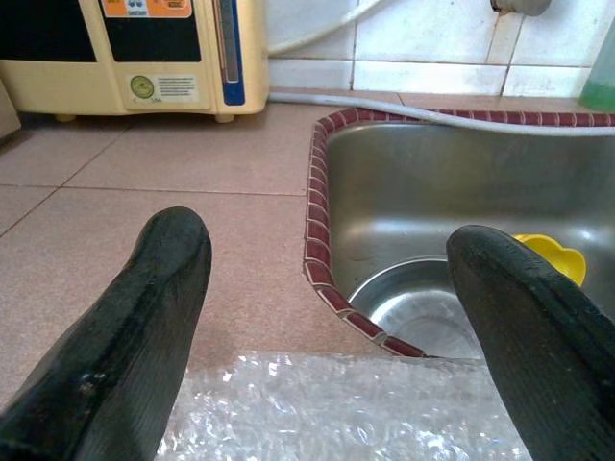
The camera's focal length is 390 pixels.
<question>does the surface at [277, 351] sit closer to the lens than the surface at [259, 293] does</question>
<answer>yes</answer>
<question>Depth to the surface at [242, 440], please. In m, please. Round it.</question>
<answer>0.11</answer>
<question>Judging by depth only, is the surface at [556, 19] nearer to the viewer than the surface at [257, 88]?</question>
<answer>no</answer>
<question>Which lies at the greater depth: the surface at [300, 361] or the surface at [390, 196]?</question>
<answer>surface at [390, 196]</answer>
